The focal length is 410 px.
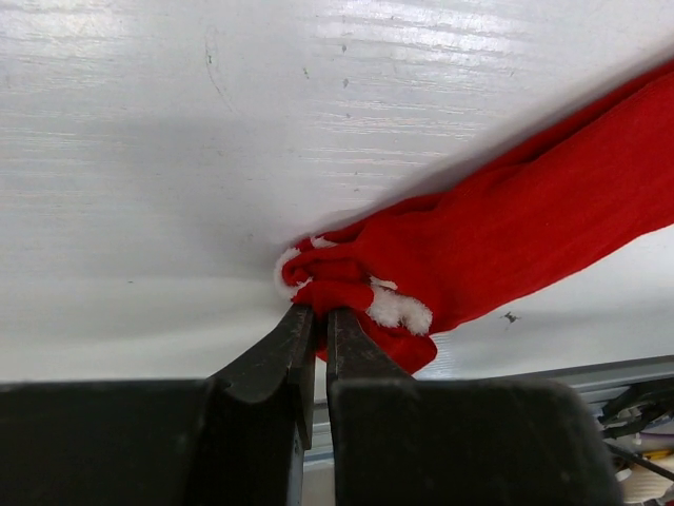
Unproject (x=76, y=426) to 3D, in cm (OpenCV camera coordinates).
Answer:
(-2.1, 1.3, 3.2)

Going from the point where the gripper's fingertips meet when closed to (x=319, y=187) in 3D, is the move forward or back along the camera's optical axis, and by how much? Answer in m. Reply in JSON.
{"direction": "back", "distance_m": 0.024}

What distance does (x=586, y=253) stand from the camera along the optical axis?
0.497ft

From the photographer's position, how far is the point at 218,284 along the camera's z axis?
148 mm

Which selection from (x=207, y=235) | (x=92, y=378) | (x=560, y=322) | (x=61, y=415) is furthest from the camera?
(x=560, y=322)

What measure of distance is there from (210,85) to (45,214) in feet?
0.199

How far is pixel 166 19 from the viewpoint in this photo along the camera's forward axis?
85mm

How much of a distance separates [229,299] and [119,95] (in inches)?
3.24

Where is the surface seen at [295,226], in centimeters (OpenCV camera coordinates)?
(-1.5, -1.1, 13.5)

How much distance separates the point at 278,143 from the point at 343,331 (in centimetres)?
5.3

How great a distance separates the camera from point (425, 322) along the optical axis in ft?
0.523

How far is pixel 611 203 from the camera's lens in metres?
0.137

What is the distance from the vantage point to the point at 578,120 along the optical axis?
12.4 centimetres

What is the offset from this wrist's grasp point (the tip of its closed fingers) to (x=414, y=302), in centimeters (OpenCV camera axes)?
(3.4, 0.0, 0.5)

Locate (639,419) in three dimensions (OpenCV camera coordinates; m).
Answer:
(0.279, 0.149, 0.379)

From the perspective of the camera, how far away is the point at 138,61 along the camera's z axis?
0.089 metres

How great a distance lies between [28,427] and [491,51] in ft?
0.381

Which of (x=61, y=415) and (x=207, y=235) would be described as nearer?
(x=61, y=415)

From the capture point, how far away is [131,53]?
88 mm

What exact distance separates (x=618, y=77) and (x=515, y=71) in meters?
0.034

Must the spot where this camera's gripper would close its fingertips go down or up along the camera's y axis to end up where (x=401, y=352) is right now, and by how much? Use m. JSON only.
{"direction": "down", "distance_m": 0.021}

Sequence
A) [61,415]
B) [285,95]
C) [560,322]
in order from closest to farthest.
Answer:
[61,415]
[285,95]
[560,322]

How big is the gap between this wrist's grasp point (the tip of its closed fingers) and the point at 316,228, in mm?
29

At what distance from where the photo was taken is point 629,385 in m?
0.344

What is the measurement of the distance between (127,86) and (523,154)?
112 millimetres

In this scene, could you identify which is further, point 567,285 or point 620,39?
point 567,285

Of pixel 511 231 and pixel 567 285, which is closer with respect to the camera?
pixel 511 231
